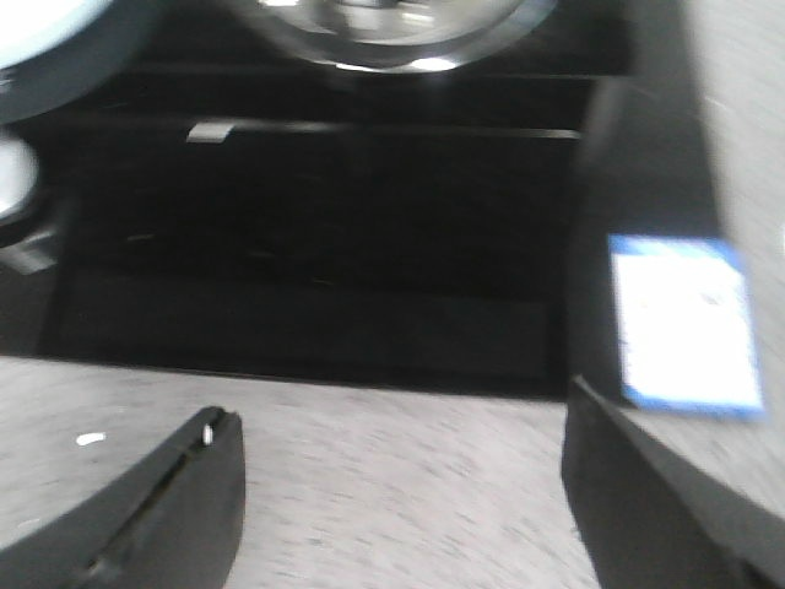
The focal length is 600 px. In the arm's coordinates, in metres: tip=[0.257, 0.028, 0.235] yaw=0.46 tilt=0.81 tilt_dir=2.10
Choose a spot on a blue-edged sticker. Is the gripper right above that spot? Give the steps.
Blue-edged sticker: at (683, 320)
Spot straight below the gripper: (427, 506)
Error right in the picture: about 0.103 m
Error up in the picture: about 0.065 m
Picture right, in the arm's axes = (cos(yaw), sin(yaw)) = (cos(0.46), sin(0.46)) = (0.896, 0.444)
Picture up, in the arm's axes = (-sin(yaw), cos(yaw)) = (-0.444, 0.896)
Move = error right * picture right + error up * picture up = 0.103 * (0.896, 0.444) + 0.065 * (-0.444, 0.896) = (0.063, 0.104) m
Goal = tip + move = (0.257, 0.028) + (0.063, 0.104) = (0.320, 0.132) m
Distance to move = sqrt(0.063^2 + 0.104^2) = 0.122 m
Lined up (within 0.02 m)? 0.122 >= 0.02, so no
